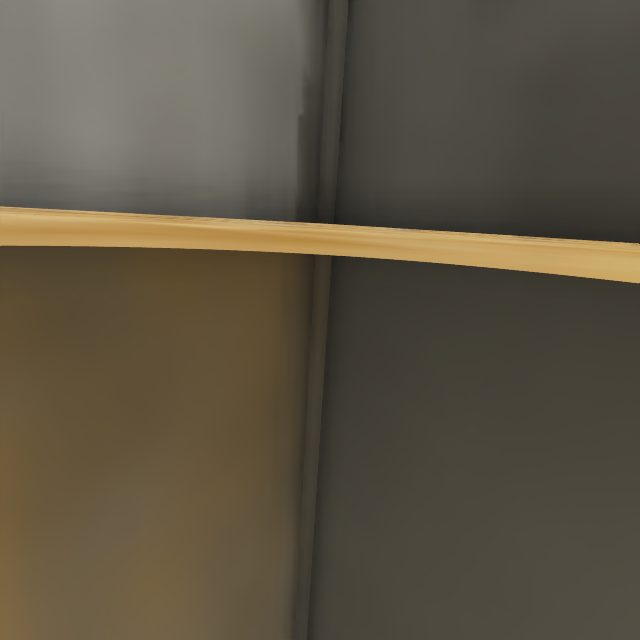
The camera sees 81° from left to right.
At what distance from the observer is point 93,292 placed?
21.4 centimetres

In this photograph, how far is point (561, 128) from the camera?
25.3cm

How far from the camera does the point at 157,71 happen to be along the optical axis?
219 millimetres

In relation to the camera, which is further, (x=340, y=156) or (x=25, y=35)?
(x=340, y=156)

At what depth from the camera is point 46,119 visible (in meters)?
0.18

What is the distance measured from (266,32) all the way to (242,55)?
0.03 meters

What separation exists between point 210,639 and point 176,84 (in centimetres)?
47.0

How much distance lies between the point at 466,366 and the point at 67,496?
0.30 metres

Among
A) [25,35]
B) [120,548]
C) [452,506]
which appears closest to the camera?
[25,35]

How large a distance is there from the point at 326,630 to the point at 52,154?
0.58m

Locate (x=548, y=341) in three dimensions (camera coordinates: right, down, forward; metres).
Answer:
(0.170, 0.016, 0.280)

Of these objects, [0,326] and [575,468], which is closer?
[0,326]

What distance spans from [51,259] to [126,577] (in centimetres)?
22.9

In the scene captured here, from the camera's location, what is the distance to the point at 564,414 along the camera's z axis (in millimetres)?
282

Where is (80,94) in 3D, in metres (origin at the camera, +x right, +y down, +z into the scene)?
(-0.122, -0.114, 0.191)

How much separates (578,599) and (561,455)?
120 millimetres

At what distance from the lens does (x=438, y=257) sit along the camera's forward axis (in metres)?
0.02

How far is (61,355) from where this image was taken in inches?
8.16

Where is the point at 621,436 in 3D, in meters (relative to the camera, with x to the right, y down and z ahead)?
(0.211, 0.082, 0.263)

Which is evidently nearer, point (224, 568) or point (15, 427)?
point (15, 427)

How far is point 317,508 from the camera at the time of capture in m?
0.45

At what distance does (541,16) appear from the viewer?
0.25 m

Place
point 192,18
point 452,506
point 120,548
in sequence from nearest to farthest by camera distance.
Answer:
point 192,18, point 120,548, point 452,506
